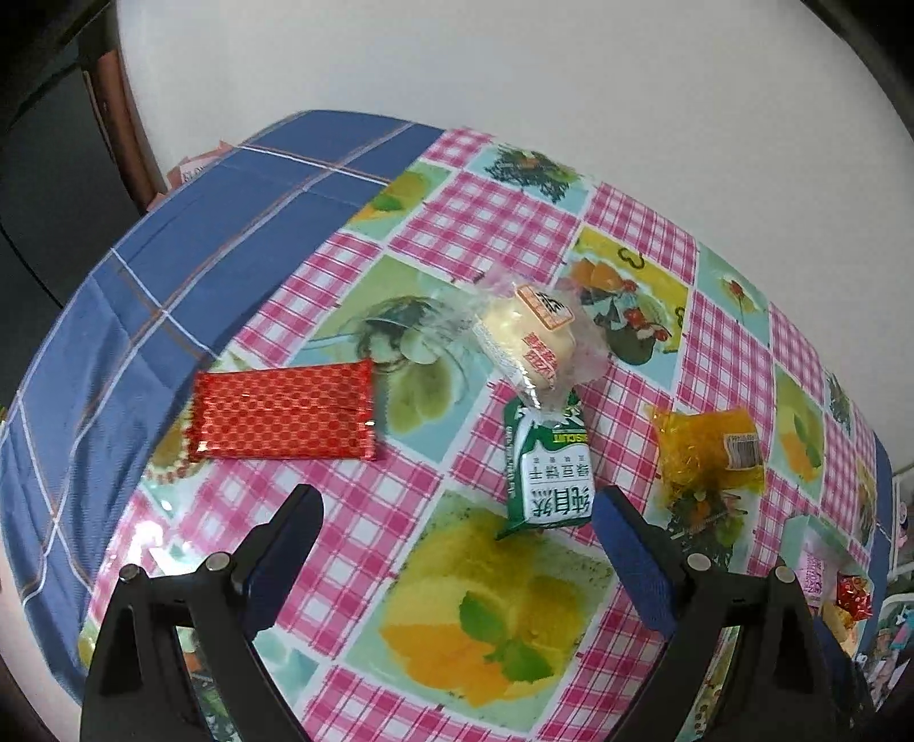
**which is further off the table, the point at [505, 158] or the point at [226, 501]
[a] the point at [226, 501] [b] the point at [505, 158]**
b

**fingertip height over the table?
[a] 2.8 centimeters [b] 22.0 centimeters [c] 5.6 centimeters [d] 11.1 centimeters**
c

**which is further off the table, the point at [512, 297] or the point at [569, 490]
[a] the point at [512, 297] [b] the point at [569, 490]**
a

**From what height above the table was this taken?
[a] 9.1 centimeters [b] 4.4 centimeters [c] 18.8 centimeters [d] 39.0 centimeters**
c

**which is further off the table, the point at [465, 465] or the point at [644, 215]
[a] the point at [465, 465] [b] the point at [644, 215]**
b

